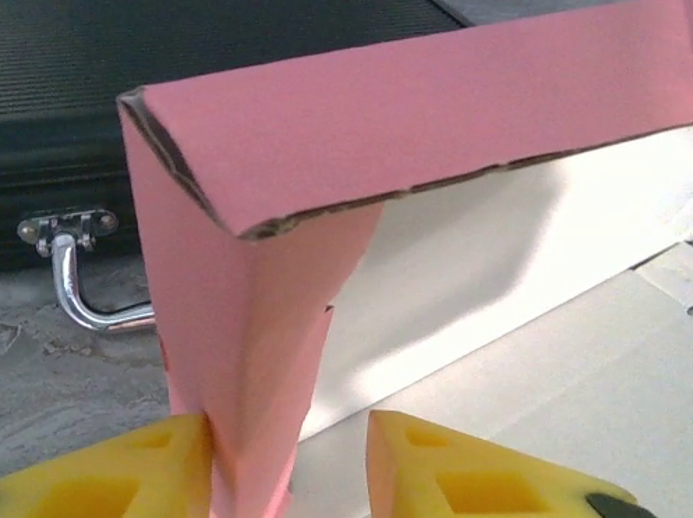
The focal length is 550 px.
- Report fingertip-to-black case at (105, 42) range.
- 21.2cm
